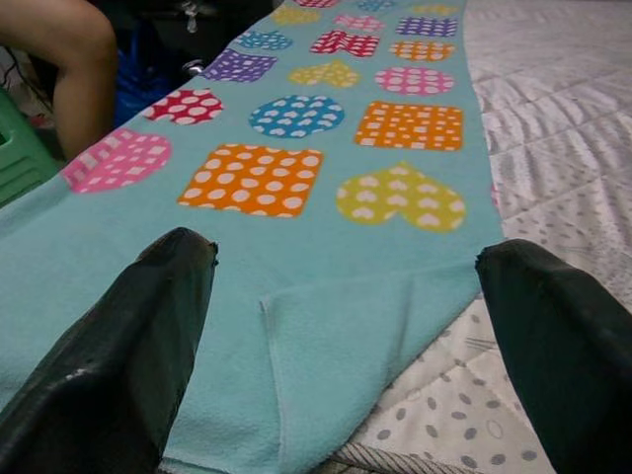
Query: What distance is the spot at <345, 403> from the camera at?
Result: 24.2 cm
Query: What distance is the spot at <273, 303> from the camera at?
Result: 31.0 cm
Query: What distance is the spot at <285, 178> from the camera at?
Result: 46.1 cm
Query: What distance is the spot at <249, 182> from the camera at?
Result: 45.7 cm
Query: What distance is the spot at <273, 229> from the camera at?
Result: 38.9 cm
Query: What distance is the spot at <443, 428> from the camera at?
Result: 24.3 cm
